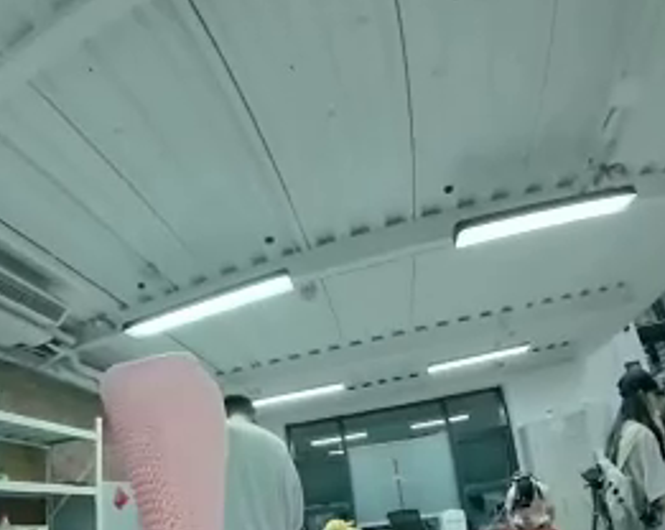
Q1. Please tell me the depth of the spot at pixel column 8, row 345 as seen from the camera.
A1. about 2.15 meters

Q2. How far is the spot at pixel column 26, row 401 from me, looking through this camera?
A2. about 2.30 meters

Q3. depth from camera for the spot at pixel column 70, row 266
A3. about 2.20 meters

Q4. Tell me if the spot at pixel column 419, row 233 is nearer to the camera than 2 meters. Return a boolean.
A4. false

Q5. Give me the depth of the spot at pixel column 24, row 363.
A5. about 2.28 meters

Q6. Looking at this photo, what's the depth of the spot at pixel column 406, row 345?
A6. about 4.25 meters

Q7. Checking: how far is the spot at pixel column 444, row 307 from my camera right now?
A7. about 3.97 meters

